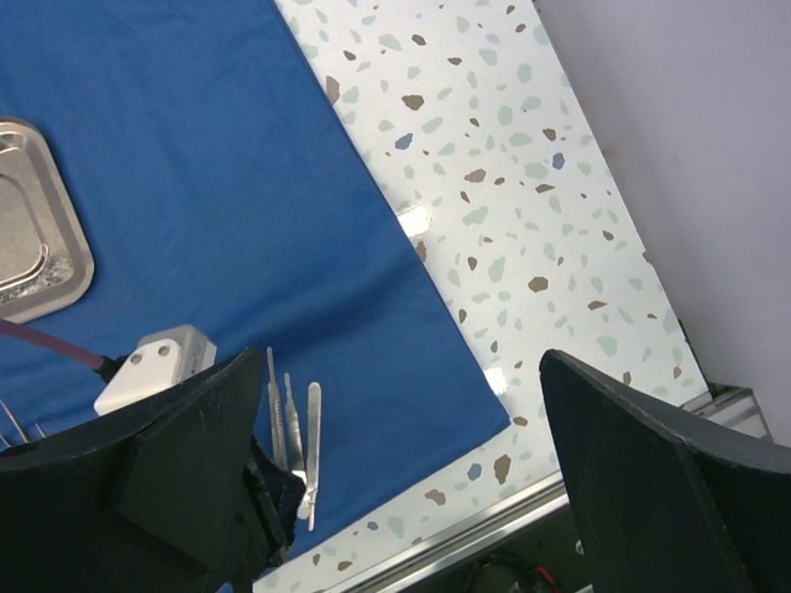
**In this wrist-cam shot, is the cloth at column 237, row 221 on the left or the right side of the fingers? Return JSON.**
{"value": "left"}

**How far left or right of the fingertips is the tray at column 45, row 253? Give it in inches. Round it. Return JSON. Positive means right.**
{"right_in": -12}

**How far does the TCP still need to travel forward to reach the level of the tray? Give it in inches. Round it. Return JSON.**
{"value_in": 8}

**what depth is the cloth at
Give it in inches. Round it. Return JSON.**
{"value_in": 16}

